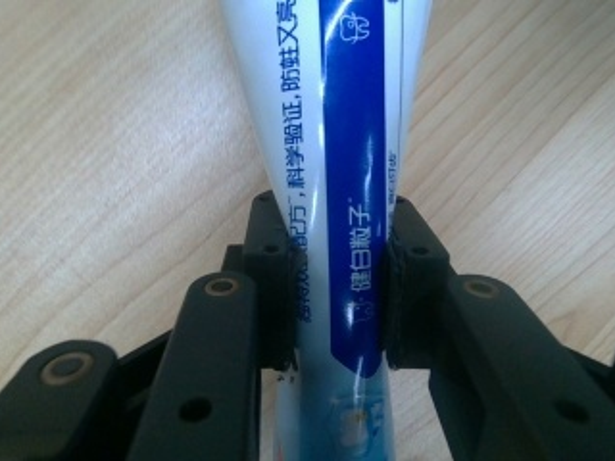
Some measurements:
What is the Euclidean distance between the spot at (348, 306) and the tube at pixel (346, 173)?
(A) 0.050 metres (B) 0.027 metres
B

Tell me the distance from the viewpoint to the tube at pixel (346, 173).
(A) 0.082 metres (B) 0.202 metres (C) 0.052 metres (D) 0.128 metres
A

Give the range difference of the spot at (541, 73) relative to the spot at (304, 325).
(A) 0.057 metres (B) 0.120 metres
A

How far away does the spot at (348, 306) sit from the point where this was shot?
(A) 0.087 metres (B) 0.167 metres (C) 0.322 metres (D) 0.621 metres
A

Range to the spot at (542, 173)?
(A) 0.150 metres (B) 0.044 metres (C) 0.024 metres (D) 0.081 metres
A

